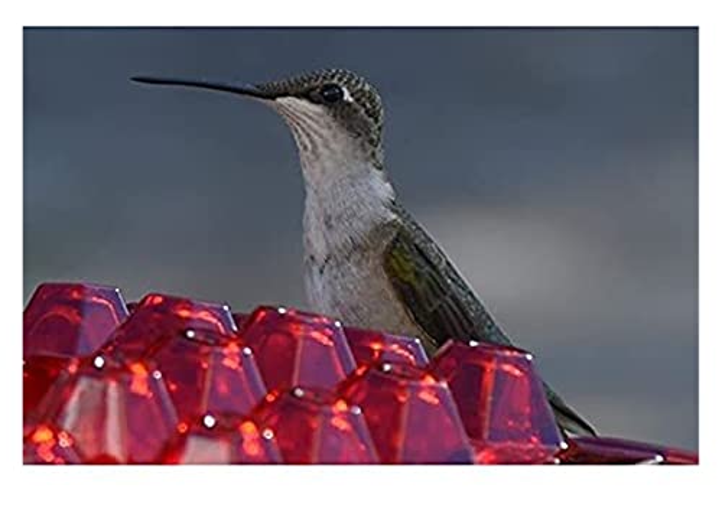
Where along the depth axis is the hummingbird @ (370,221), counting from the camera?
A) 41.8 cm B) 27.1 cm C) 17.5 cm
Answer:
B) 27.1 cm
